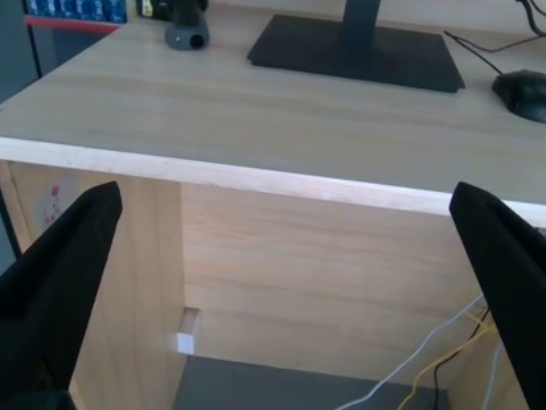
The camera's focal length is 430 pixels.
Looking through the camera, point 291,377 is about 121 cm away.
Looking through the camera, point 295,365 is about 123 cm away.
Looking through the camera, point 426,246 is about 96 cm away.
